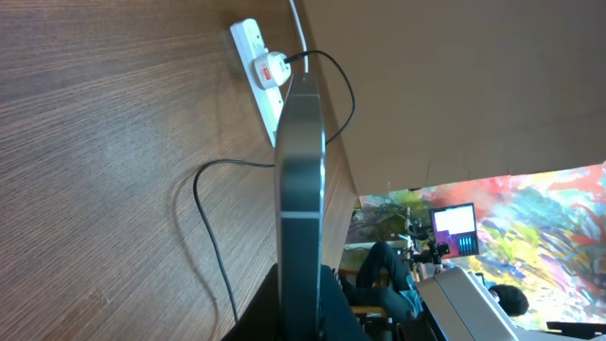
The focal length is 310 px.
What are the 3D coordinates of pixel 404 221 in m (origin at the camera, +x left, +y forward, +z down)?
(-0.783, 2.370, 0.383)

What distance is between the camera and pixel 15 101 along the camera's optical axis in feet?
0.68

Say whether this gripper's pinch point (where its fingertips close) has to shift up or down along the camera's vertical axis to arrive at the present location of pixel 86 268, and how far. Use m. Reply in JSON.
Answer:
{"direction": "down", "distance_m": 0.040}

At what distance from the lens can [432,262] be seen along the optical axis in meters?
2.04

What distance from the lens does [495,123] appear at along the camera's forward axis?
2.600 ft

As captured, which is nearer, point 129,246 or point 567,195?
point 129,246

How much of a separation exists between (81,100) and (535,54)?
874mm

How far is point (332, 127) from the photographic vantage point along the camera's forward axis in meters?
0.88

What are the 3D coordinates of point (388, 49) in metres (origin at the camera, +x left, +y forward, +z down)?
(-0.219, 0.785, -0.313)

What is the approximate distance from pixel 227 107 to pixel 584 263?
309.0cm

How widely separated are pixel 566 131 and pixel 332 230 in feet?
2.07

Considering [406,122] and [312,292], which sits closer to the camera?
[312,292]

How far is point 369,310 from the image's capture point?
4.814 feet

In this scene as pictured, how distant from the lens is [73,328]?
0.713ft

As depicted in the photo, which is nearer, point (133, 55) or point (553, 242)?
point (133, 55)

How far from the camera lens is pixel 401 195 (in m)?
2.52

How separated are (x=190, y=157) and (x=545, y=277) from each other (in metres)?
3.10

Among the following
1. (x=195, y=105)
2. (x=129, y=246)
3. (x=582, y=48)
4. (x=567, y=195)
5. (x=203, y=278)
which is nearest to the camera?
(x=129, y=246)

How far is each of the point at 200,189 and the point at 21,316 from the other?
0.609 feet

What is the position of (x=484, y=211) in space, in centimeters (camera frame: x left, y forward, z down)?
(-143.4, 241.6, 31.8)

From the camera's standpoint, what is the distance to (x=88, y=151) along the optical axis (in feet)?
0.80

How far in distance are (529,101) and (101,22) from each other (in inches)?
34.61

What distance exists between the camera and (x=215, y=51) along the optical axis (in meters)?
0.42

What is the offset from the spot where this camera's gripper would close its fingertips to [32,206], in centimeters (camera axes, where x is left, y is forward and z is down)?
(18.3, 11.1, -1.0)

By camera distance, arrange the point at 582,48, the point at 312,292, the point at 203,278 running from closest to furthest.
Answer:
1. the point at 312,292
2. the point at 203,278
3. the point at 582,48

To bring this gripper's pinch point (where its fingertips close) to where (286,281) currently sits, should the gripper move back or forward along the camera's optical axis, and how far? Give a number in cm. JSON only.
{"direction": "back", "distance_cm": 3.1}

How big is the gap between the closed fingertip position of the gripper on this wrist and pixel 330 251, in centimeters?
64.7
